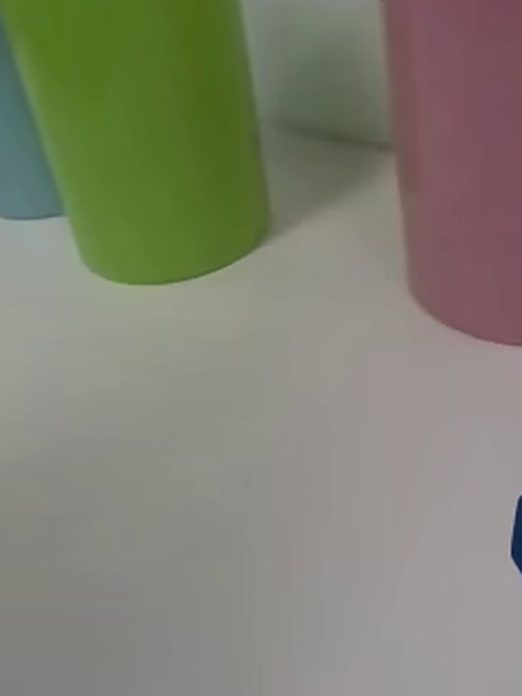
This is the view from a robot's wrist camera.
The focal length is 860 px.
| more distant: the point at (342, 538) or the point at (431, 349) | the point at (431, 349) |
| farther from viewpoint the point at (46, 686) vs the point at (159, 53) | the point at (159, 53) |
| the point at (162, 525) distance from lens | 42.5 cm |
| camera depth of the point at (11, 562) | 41.8 cm |
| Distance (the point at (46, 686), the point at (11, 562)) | 7.3 cm |
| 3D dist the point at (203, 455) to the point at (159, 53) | 23.8 cm |
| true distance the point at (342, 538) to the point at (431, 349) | 14.3 cm |
